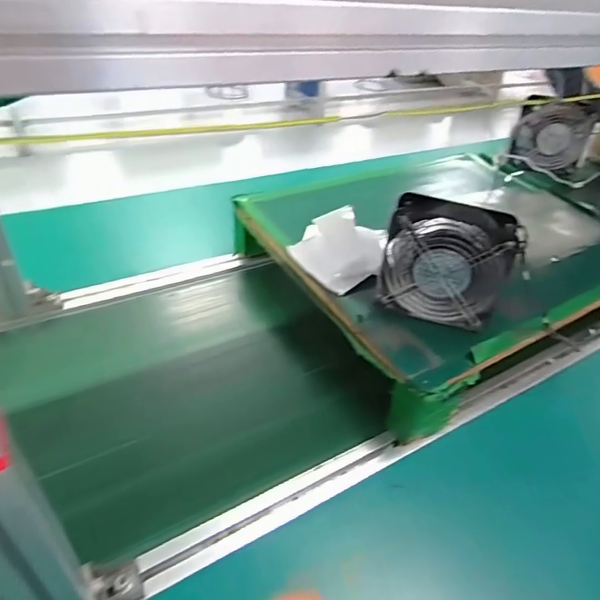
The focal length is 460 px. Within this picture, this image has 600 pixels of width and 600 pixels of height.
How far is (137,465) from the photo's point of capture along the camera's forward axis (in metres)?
0.77

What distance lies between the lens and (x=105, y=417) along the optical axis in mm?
754

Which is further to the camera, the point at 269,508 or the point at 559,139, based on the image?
the point at 559,139

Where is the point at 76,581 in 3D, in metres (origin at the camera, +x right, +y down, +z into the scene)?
(-0.179, 0.227, 0.396)

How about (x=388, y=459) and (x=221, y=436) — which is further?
(x=221, y=436)

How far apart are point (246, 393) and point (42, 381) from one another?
12.00 inches

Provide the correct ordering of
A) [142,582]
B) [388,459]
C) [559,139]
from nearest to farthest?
[142,582]
[388,459]
[559,139]

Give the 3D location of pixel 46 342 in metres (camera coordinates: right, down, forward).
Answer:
(-0.361, 0.060, 0.697)

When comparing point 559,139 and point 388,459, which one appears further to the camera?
point 559,139

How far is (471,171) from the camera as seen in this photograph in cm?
110.9

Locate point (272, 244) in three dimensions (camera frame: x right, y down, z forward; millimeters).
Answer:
(-42, -89, 750)

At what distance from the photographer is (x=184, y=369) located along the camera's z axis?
805 millimetres

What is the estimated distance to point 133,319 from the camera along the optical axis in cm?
77.3

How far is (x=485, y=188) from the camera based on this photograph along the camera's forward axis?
1091mm

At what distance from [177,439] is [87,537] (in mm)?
178

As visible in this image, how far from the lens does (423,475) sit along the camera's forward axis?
0.95m

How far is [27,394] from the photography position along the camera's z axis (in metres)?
0.68

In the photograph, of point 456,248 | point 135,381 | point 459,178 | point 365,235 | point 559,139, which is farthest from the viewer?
point 459,178

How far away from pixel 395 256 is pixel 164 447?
0.50 metres

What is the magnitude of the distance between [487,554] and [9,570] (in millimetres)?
881

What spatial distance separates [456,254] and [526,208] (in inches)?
24.08

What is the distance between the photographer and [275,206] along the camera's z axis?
1308mm

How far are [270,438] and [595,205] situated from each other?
33.22 inches
